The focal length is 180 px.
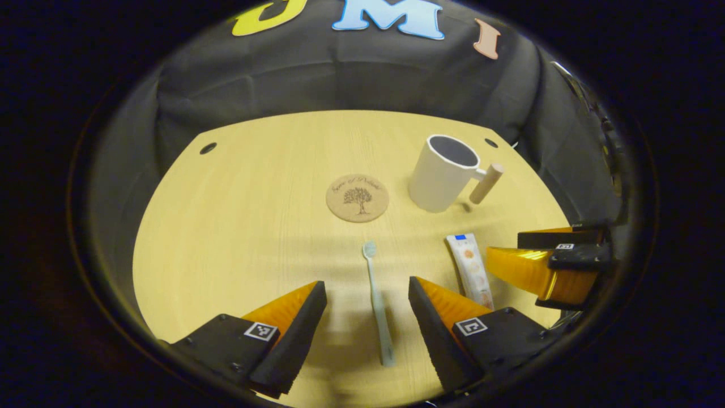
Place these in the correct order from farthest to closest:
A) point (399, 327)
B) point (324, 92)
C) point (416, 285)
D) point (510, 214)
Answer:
point (324, 92)
point (510, 214)
point (399, 327)
point (416, 285)

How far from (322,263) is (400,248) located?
0.357ft

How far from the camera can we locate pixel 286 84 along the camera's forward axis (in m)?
0.380

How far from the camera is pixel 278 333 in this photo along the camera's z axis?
0.063m

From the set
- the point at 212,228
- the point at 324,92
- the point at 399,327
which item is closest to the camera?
the point at 399,327

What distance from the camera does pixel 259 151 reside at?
0.349m

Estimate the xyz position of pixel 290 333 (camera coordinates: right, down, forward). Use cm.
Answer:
(-3.8, 7.6, 6.7)

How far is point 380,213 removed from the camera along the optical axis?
27.2cm

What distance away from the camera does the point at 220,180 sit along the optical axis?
0.291 meters

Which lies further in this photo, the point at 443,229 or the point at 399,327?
the point at 443,229

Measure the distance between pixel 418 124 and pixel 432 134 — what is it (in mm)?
59

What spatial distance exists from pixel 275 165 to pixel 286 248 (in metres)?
0.196

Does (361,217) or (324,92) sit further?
(324,92)

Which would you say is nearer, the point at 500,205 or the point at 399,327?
the point at 399,327

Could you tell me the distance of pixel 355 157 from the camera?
0.352m

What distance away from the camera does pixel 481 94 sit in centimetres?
40.6

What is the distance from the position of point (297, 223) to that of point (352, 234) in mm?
82

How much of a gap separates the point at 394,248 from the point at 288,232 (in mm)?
152

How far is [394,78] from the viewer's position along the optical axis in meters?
0.412

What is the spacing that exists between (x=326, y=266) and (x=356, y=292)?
0.054 metres

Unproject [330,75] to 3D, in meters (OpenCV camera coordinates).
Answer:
(-0.092, -0.428, 0.383)

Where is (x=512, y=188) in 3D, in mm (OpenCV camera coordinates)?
(390, -55, 350)

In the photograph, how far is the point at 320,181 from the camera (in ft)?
1.001
